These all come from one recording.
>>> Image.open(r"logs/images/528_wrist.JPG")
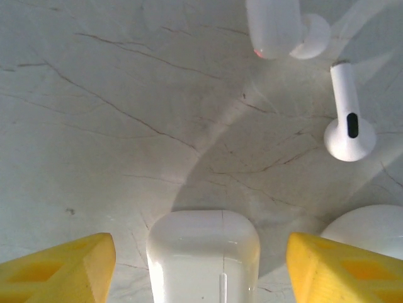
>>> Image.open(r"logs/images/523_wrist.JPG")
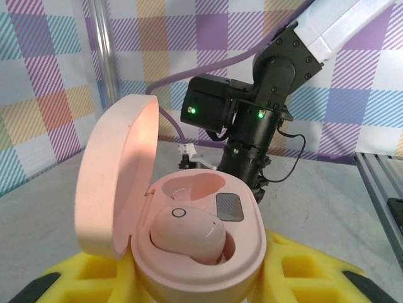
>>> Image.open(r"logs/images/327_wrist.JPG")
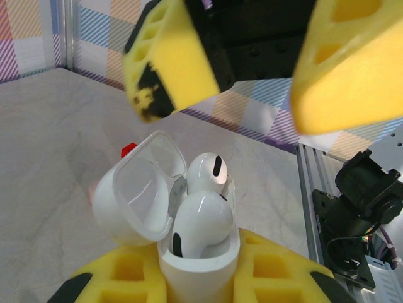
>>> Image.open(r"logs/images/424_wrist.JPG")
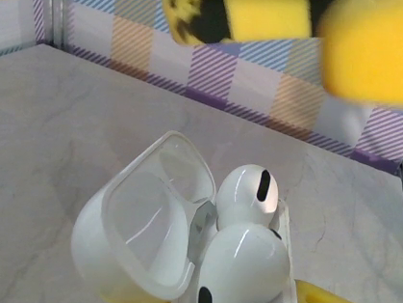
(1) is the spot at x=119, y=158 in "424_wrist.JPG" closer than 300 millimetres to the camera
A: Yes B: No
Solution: B
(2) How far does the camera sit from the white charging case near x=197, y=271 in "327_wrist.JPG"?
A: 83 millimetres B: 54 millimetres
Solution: B
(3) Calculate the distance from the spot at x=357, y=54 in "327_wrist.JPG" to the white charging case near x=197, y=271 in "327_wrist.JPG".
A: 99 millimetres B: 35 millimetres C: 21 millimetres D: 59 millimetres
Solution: D
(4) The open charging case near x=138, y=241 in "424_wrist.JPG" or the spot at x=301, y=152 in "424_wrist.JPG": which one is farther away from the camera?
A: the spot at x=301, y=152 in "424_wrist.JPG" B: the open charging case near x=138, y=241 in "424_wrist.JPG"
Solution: A
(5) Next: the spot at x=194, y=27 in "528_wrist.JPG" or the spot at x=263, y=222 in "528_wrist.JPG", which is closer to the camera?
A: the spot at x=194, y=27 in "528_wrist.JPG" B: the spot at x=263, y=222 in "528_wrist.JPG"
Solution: A
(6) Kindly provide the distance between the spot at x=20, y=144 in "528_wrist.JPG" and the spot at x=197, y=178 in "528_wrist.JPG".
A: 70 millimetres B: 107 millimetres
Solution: A
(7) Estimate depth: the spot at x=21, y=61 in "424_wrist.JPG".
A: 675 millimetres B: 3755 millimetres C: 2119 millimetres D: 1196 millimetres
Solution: A
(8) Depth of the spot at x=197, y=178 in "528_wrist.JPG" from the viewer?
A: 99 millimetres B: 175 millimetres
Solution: A
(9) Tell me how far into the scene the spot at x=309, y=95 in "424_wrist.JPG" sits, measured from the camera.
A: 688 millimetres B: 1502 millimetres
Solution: A
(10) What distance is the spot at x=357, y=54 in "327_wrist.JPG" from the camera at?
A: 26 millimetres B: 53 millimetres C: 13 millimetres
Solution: B
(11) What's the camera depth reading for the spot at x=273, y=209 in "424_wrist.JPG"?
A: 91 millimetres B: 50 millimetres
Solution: A
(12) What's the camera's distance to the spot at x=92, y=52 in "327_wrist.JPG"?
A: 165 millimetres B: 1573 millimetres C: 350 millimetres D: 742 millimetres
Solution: D
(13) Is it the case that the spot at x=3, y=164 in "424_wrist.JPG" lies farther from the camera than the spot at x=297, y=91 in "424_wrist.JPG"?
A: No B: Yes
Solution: A
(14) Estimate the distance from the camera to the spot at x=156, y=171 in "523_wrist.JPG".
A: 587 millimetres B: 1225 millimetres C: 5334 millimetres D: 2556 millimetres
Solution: A
